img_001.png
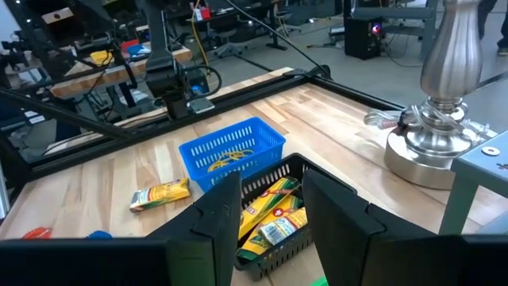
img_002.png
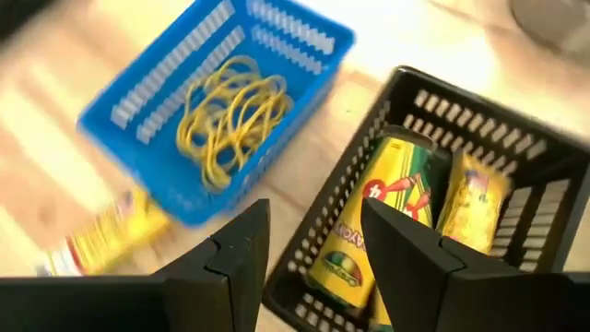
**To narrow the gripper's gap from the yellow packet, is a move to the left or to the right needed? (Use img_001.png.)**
left

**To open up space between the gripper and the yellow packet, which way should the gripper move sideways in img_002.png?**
right

